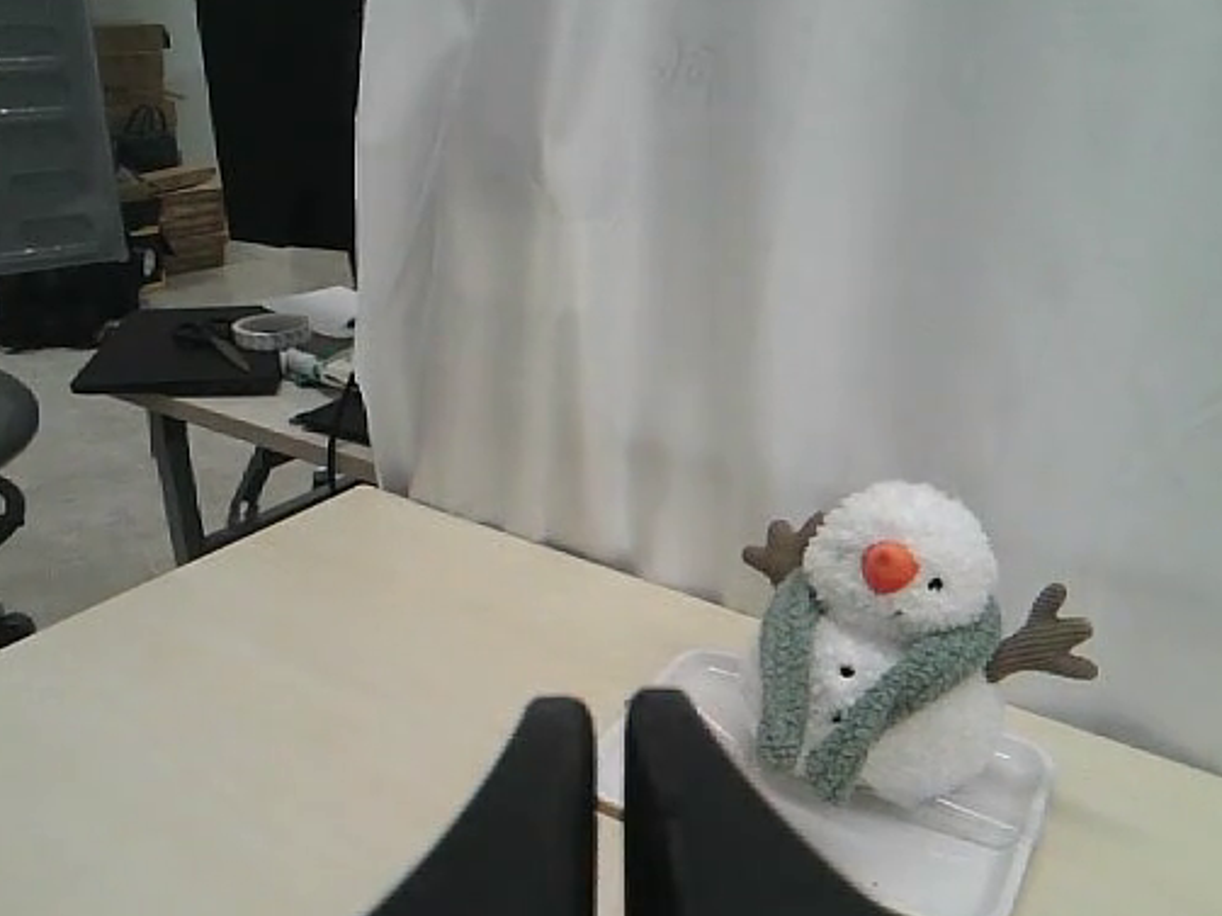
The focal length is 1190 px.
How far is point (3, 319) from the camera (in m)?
3.35
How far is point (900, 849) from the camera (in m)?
0.71
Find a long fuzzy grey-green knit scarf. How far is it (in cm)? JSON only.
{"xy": [941, 659], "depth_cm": 67.7}
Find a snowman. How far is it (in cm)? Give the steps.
Position in the image: (866, 681)
Edge pixels: (866, 490), (876, 793)
Apparent span = √((876 − 866)² + (793 − 490)²) = 303 px
Physical span ≈ 18.0 cm
Depth = focal length × physical span ÷ apparent span = 1190 × 18.0 ÷ 303 = 70.7 cm
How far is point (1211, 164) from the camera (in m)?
0.68
